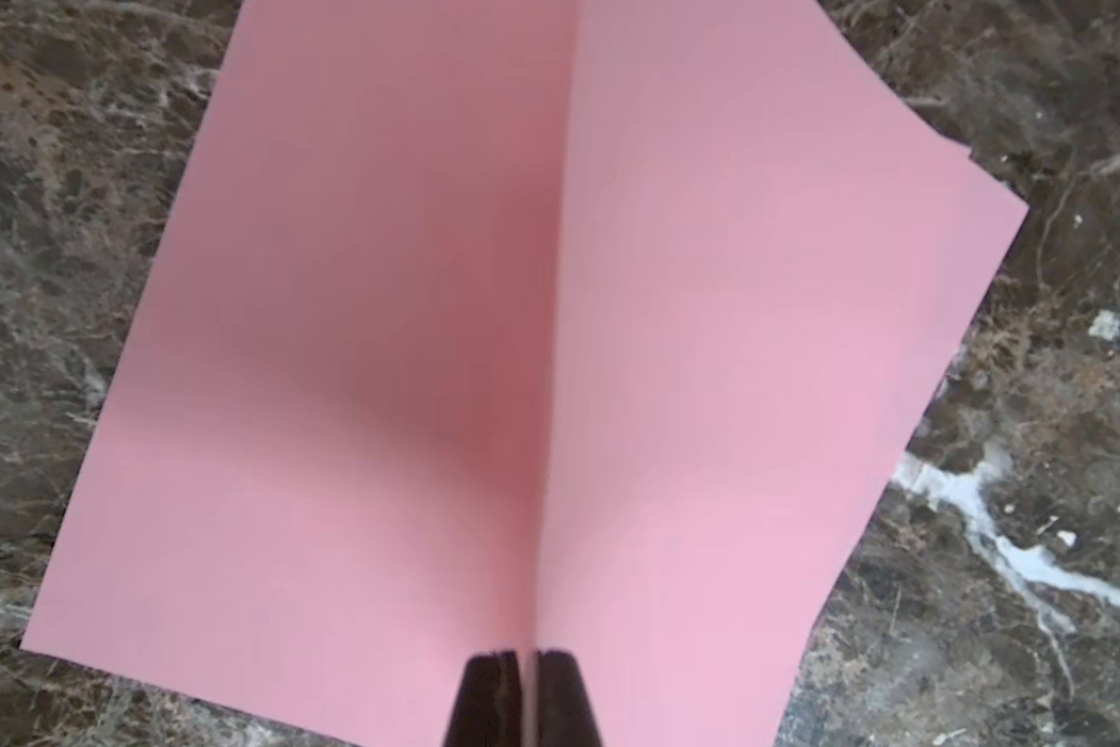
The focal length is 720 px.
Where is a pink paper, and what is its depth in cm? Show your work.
Pixel: (401, 474)
Edge pixels: (216, 92), (955, 349)
Span in the image = sqrt((955 - 216)**2 + (349 - 92)**2) = 782 px
Real span ~ 20.4 cm
Distance from the camera = focal length * real span / span in the image = 720 * 20.4 / 782 = 18.8 cm
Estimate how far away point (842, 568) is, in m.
0.20
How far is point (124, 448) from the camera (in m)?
0.17
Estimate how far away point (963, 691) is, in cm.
20.2
